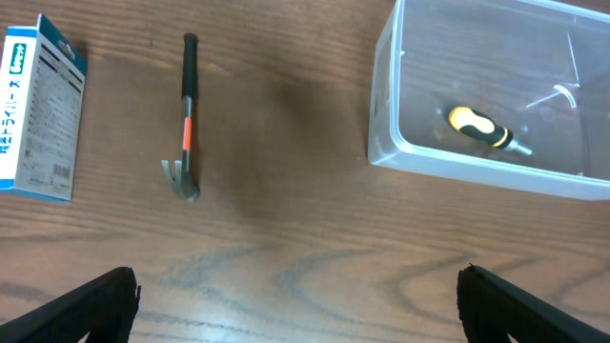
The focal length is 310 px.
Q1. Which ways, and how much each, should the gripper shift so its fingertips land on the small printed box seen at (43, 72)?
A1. It needs 21.9 centimeters to the left, 3.4 centimeters up and 19.3 centimeters forward.

